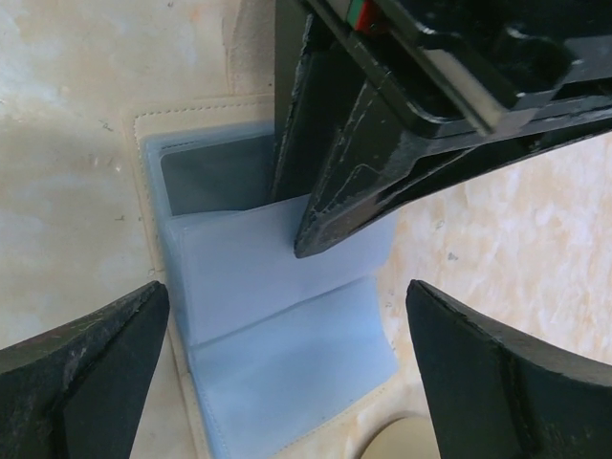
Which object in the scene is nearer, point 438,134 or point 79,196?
point 438,134

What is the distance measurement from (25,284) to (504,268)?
11.04 inches

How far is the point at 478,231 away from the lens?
267mm

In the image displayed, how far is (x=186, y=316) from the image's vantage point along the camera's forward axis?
14.9cm

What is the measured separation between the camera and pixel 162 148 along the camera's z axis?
0.483ft

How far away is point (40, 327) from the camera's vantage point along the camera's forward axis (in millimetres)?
132

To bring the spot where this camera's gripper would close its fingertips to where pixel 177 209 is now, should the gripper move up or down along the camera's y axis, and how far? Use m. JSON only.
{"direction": "up", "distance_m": 0.029}

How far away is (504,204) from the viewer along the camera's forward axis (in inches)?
11.02

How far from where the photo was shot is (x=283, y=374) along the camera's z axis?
0.180 m

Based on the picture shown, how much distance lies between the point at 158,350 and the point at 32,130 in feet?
0.260

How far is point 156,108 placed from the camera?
14.4cm

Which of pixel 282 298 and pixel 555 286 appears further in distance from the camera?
pixel 555 286

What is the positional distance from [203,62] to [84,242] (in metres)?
0.077

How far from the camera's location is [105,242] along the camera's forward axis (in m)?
0.140

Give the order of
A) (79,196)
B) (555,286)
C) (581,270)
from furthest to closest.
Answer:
(581,270), (555,286), (79,196)

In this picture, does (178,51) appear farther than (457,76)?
Yes

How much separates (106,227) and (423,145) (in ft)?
0.356

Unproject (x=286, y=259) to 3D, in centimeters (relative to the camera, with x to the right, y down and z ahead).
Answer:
(-0.8, 1.2, 16.6)

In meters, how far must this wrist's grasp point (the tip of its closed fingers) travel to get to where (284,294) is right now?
0.023

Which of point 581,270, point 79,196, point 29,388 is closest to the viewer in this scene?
point 29,388

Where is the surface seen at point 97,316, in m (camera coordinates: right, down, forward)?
(-0.053, 0.022, 0.103)

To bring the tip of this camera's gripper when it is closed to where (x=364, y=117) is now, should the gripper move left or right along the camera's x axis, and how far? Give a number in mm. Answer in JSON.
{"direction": "right", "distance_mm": 21}

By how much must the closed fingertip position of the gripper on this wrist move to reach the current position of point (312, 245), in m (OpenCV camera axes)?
(0.009, -0.016, 0.001)

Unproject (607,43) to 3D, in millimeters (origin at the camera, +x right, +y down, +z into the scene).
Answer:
(57, -35, 78)

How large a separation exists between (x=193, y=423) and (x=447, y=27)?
0.166 metres

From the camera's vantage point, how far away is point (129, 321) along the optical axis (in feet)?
0.363

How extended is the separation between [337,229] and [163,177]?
0.215 ft
